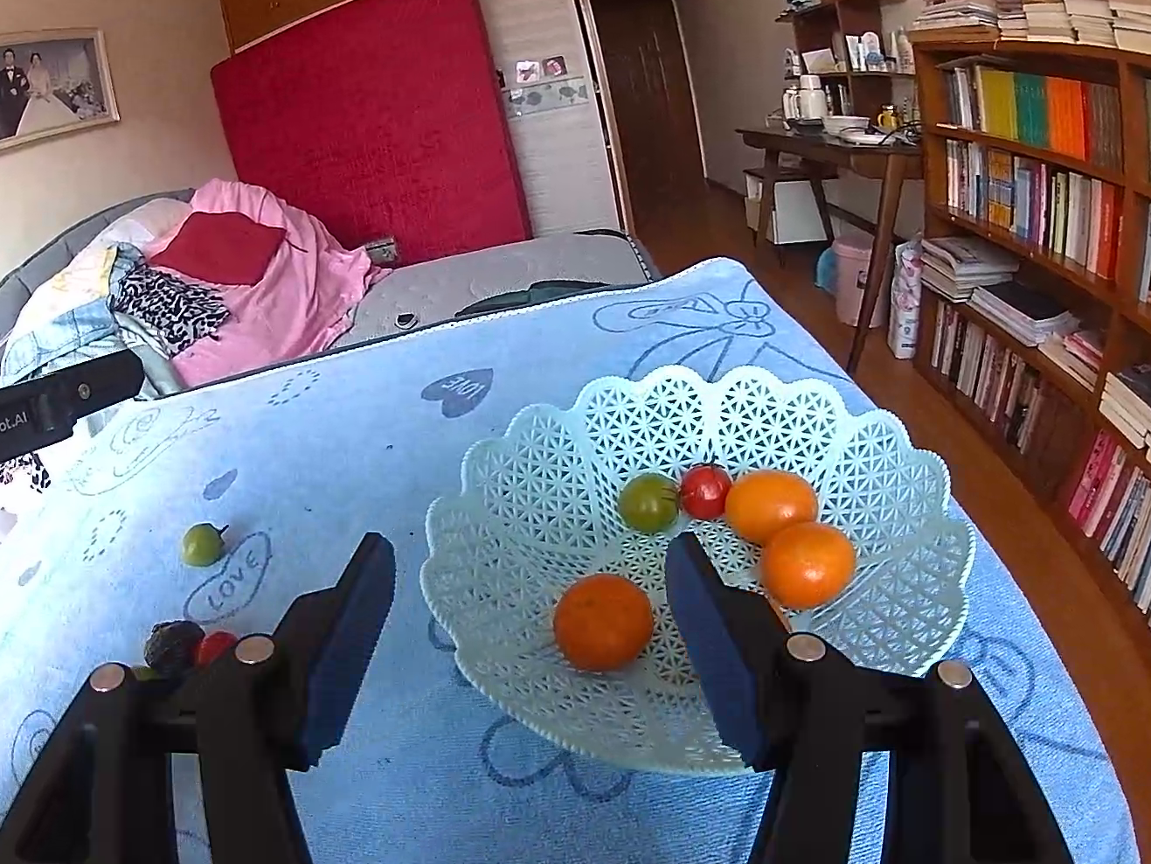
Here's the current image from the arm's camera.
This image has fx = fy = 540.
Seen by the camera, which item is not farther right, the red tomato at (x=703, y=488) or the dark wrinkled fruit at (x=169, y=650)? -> The dark wrinkled fruit.
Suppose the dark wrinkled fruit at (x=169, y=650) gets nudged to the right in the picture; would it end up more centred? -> Yes.
